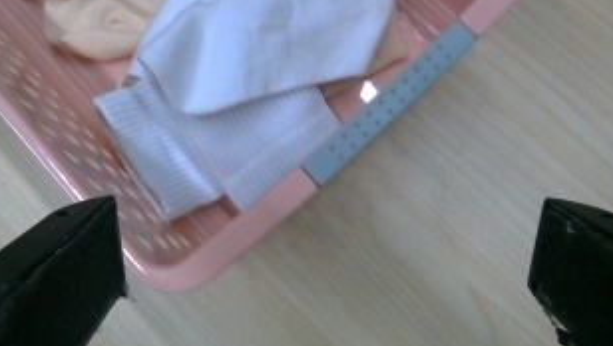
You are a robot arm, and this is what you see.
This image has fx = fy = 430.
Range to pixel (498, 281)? 0.223m.
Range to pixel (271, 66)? 0.220m.
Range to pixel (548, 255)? 0.086m.
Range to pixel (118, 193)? 0.176m.
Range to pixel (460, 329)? 0.218m.
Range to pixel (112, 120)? 0.197m.
